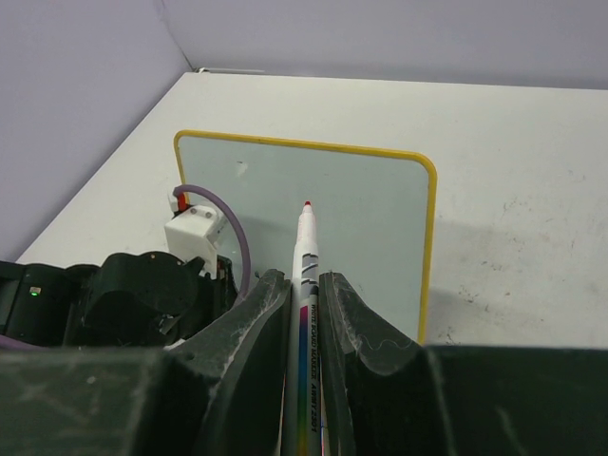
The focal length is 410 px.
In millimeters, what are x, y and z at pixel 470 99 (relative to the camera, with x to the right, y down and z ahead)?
(267, -206, 651)

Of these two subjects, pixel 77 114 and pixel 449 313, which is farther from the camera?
pixel 77 114

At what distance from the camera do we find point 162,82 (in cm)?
96.8

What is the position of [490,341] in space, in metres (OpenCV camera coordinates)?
(0.196, 0.119, 0.428)

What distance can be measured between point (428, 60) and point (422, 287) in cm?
46.8

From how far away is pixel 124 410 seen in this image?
0.03 metres

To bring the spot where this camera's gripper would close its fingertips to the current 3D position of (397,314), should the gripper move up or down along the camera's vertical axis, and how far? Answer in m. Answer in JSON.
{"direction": "down", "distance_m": 0.070}

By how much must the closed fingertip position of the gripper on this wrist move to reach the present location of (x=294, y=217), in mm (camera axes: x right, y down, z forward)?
(-10, -29, 277)

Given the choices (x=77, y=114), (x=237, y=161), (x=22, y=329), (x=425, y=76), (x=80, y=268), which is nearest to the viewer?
(x=22, y=329)

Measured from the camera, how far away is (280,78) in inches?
33.39

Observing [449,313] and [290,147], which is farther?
[449,313]

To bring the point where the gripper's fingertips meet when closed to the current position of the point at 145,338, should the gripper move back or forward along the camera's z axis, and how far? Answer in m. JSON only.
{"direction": "forward", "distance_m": 0.175}

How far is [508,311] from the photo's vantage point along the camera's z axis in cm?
44.0

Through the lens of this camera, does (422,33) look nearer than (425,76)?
Yes

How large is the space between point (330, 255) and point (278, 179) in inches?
3.68

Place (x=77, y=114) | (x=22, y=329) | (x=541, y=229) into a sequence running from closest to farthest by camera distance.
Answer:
(x=22, y=329) < (x=541, y=229) < (x=77, y=114)

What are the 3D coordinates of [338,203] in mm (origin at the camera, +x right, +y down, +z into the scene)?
(33, -23, 393)

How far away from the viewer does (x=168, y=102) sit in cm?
93.4

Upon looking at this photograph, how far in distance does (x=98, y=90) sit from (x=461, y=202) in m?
0.74

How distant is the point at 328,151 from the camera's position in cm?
37.4

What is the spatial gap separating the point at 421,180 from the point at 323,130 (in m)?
0.40

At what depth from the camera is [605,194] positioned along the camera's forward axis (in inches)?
19.17

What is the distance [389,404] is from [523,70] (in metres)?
0.72

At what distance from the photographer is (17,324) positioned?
0.30m

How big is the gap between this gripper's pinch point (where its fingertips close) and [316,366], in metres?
0.04

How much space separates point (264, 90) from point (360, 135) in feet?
0.89

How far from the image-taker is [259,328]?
0.282 ft
